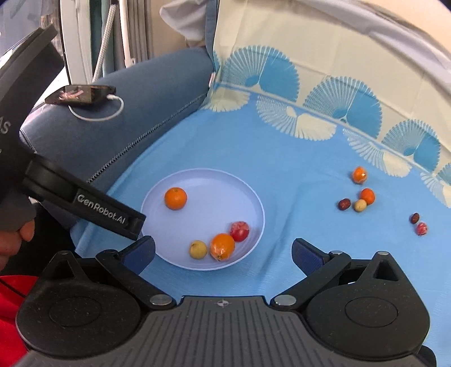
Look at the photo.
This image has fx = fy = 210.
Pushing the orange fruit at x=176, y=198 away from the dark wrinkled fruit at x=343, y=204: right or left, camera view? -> left
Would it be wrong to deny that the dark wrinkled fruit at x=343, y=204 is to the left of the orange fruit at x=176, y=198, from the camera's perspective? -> no
